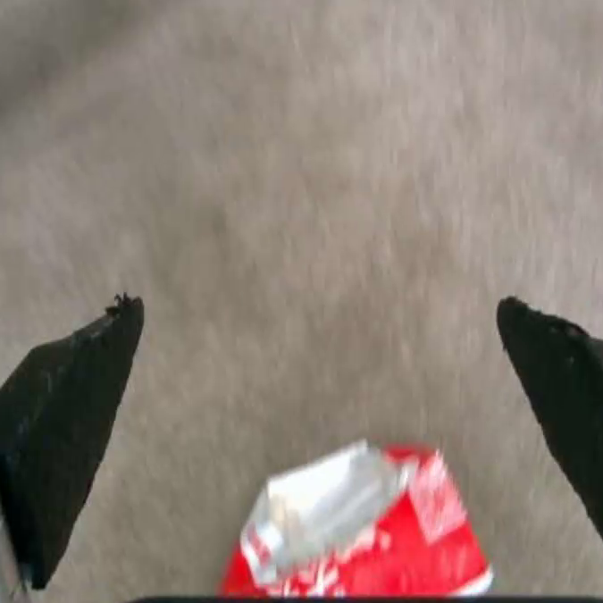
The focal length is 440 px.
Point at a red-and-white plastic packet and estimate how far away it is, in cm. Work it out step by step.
Pixel: (364, 522)
Edges: (248, 519), (467, 519)
Span in the image = 467 - 248 = 219 px
Real span ~ 13.2 cm
Depth = focal length * real span / span in the image = 440 * 13.2 / 219 = 26.5 cm
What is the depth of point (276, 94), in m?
0.386
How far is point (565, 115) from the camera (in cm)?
38.6
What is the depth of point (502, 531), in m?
0.275
